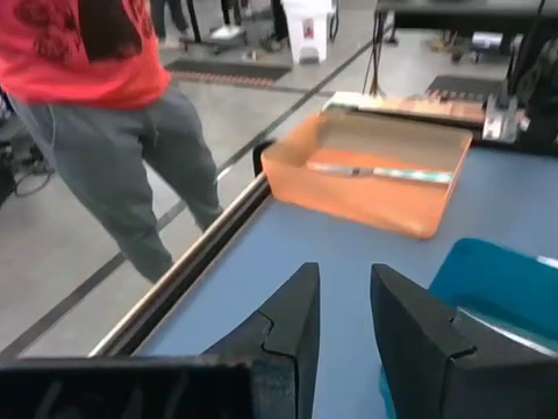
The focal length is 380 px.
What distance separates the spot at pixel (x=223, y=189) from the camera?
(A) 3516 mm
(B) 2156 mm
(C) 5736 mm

(B) 2156 mm

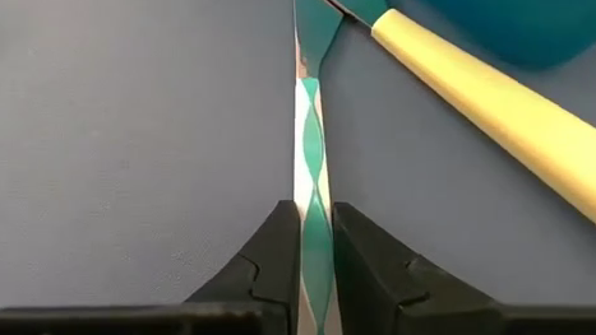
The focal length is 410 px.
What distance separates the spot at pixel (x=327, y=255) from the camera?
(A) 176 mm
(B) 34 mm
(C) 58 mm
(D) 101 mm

(D) 101 mm

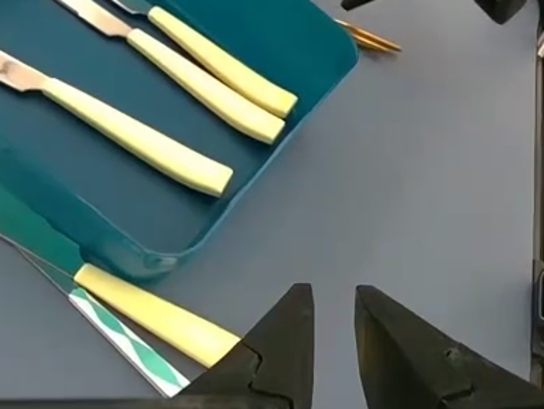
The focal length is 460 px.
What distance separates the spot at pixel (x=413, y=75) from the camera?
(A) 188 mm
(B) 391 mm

(B) 391 mm

